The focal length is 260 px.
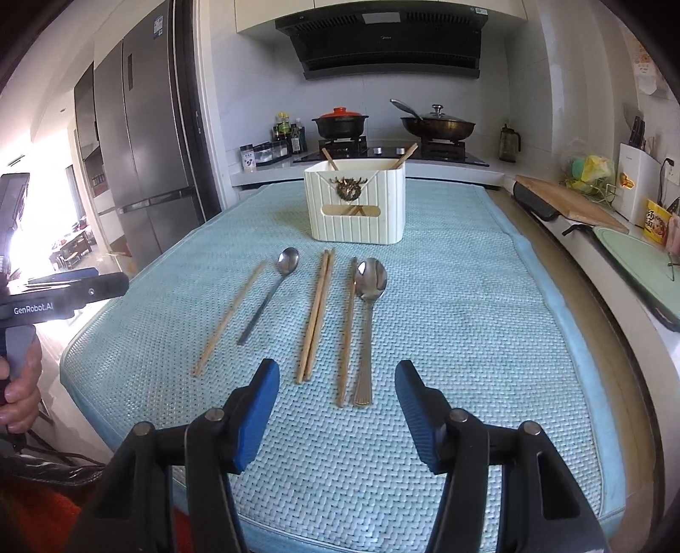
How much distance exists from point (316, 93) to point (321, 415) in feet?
4.889

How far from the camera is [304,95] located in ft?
3.674

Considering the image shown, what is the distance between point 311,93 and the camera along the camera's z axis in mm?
1108

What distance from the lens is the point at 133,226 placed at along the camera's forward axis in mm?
1205

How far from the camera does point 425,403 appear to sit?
82mm

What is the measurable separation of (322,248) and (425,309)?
21.2 cm

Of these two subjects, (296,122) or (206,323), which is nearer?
(206,323)

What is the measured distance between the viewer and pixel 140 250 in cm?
131.8

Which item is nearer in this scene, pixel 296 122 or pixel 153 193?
pixel 153 193

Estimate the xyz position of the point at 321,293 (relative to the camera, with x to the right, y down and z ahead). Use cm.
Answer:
(-1.7, -0.1, 31.6)

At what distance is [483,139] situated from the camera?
1015 millimetres

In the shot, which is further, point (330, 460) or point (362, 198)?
point (362, 198)

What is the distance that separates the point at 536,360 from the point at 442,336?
0.361 feet

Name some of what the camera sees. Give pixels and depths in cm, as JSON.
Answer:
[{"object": "single chopstick", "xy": [229, 314], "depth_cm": 30.5}, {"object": "cream utensil holder", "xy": [355, 209], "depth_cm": 39.8}, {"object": "light blue woven mat", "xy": [467, 332], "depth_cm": 25.0}]

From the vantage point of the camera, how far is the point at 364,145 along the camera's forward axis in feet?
3.449

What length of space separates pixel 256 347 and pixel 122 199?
62.57 inches

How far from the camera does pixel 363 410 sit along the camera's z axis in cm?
19.6

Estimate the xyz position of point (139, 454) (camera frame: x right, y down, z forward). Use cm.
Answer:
(-5.8, 4.7, 5.0)
